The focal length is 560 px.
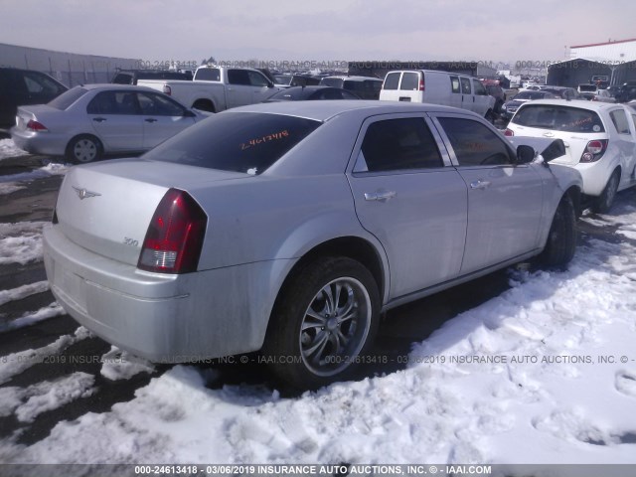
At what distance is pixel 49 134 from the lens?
10094mm

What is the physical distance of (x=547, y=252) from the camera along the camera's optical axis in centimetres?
556

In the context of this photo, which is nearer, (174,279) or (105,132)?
(174,279)

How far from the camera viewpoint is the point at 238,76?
720 inches

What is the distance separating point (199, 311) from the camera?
276 centimetres

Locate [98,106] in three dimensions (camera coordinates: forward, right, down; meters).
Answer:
(10.63, -4.16, -2.50)

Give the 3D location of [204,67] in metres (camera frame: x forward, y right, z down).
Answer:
(19.39, -3.94, -5.94)

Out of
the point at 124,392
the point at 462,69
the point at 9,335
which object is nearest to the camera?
the point at 124,392

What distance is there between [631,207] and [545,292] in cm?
545

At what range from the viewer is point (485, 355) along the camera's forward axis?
3803 mm

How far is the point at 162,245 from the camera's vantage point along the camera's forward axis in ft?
8.96

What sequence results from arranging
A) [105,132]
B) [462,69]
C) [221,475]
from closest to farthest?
[221,475] < [105,132] < [462,69]

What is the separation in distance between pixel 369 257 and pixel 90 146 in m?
8.64

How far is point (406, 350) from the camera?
3.91 m

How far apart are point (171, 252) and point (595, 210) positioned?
299 inches

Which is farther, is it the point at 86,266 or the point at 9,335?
the point at 9,335

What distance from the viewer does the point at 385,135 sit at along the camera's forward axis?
3.82 metres

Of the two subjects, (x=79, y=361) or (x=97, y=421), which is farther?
(x=79, y=361)

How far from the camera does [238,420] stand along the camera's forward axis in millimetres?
2965

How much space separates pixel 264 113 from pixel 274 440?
87.1 inches

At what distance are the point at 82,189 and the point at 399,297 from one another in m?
2.13

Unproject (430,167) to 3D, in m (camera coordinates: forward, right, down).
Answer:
(4.02, 0.81, -0.51)

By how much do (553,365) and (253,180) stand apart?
231cm
